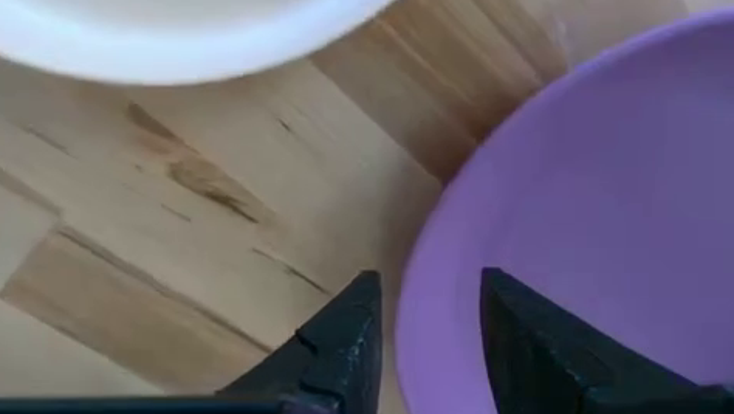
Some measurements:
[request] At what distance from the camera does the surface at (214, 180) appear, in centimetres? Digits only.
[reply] 16.0
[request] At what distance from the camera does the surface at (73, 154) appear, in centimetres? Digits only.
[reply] 15.4
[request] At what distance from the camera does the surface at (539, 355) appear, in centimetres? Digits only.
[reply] 7.2
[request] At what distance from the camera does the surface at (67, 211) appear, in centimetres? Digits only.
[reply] 16.2
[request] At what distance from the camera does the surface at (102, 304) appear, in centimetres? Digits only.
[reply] 17.8
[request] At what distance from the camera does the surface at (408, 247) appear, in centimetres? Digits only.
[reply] 17.4
